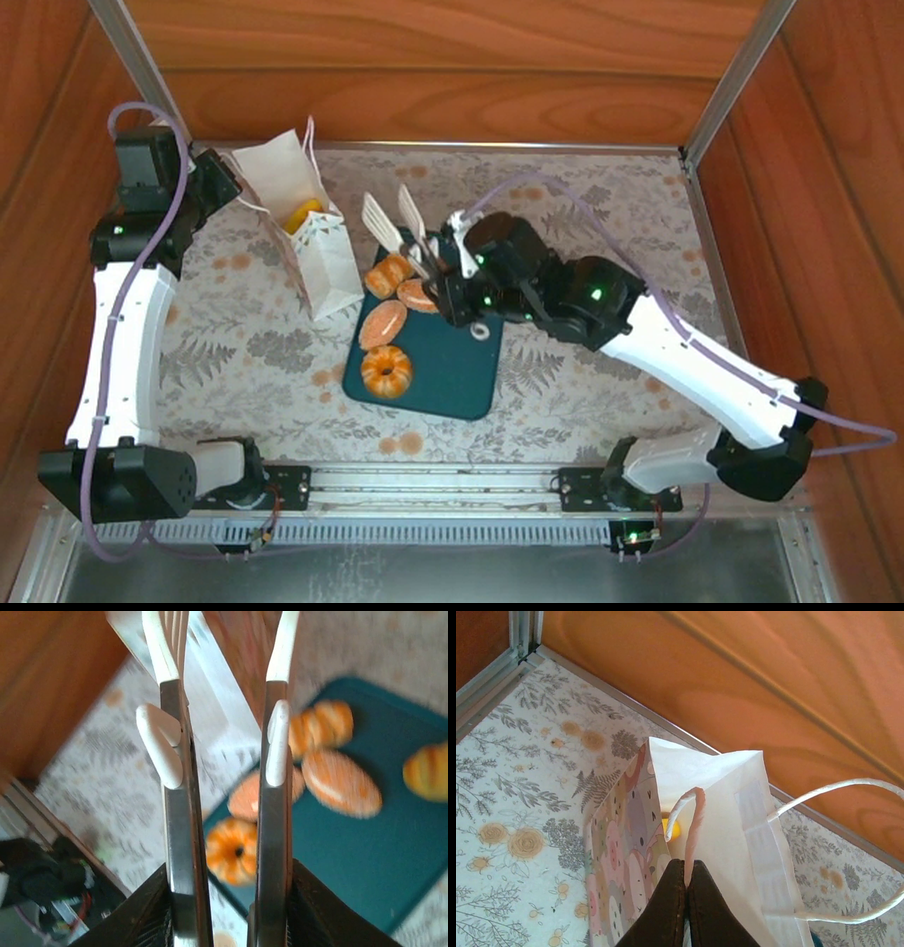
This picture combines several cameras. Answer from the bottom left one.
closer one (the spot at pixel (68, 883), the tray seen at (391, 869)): The tray seen at (391, 869)
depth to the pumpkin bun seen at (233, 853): 0.366 m
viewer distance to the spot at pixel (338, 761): 0.338 m
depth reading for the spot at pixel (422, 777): 0.322 m
